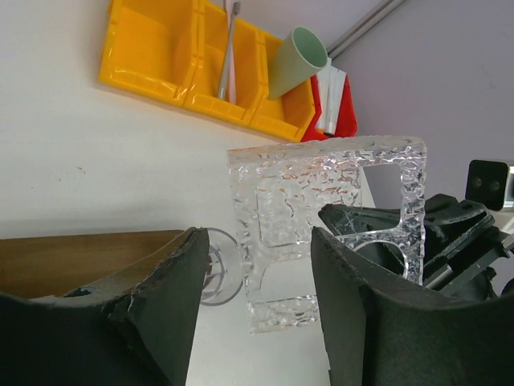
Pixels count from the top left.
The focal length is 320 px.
Camera view: the holder at (321, 193) left or right of the gripper? Tell me briefly.
Should be right.
How far in front of the end effector tip, along its axis, is the holder at (321, 193) (cm)? Tell me briefly.
Still 3.0 centimetres.
